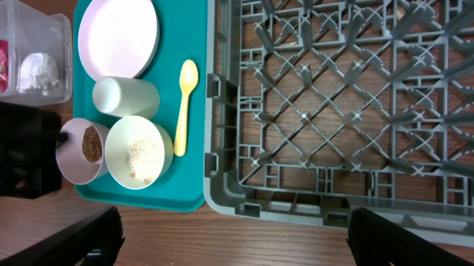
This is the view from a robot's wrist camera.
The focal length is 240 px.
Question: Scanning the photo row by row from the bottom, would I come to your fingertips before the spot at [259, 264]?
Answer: No.

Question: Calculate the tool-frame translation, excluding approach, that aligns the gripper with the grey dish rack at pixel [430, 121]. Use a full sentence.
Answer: In the gripper frame, pointing the fingers straight at the grey dish rack at pixel [430, 121] calls for a shift of 232 millimeters right and 35 millimeters down.

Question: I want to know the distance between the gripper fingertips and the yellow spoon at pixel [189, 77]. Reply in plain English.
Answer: Straight-line range from the fingertips to the yellow spoon: 334 millimeters.

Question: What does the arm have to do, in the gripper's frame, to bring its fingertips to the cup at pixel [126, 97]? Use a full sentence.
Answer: The hand-frame displacement from the fingertips to the cup at pixel [126, 97] is 167 millimeters left, 32 millimeters down and 280 millimeters forward.

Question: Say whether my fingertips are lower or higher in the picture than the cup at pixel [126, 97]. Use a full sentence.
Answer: The fingertips are lower in the picture.

